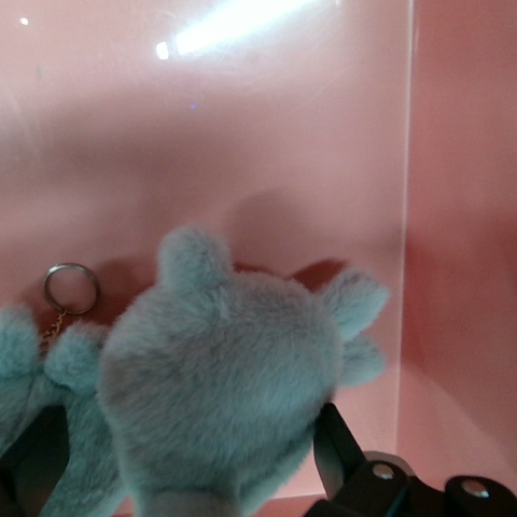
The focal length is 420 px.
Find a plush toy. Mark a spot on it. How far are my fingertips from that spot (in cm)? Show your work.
Where the fingertips would meet: pixel (190, 411), depth ≈ 16.4 cm
Plush toy: pixel (223, 361), depth ≈ 12.6 cm
Forward = object depth - fingertip depth = 12.6 - 16.4 = -3.8 cm
Right of the fingertips ≈ 1.2 cm
Down from the fingertips ≈ -2.9 cm
Straight-line distance = √(forward² + right² + down²) = √((-3.8)² + 1.2² + (-2.9)²) = 4.9 cm
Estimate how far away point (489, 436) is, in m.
0.132
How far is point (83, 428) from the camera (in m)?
0.150
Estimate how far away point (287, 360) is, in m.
0.129
